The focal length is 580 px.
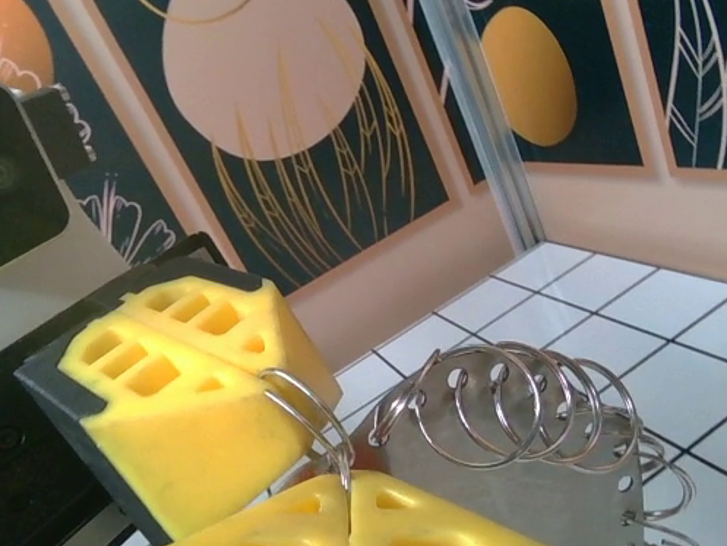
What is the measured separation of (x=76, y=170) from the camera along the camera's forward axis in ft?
0.528

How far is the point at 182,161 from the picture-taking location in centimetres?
70.8

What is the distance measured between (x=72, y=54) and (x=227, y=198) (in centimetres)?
23.5

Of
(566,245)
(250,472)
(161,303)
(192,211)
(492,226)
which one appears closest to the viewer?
(250,472)

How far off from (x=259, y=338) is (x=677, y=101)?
586mm

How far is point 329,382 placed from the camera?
0.119 meters

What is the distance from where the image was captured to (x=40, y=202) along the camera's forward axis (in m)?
0.146

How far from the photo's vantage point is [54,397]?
11.3 cm

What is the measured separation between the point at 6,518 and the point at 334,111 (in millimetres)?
688

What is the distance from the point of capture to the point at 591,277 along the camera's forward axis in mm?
714

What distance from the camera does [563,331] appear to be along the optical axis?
0.643m

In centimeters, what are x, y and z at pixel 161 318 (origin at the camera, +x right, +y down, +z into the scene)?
(-4.6, 1.0, 12.9)

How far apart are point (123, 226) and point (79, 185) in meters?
0.068

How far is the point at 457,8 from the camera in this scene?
0.772 m

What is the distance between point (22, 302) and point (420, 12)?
0.742m

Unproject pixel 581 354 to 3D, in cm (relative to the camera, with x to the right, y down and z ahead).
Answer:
(22.1, 8.4, 59.5)

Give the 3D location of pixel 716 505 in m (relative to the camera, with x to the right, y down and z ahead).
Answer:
(0.239, 0.158, 0.394)

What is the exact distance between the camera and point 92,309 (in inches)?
5.87

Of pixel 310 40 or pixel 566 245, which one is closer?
pixel 310 40

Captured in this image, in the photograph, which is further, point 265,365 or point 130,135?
point 130,135

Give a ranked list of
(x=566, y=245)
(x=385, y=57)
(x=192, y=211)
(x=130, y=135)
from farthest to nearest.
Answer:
(x=566, y=245), (x=385, y=57), (x=192, y=211), (x=130, y=135)

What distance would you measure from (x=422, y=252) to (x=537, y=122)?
0.767ft

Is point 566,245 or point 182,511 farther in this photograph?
point 566,245
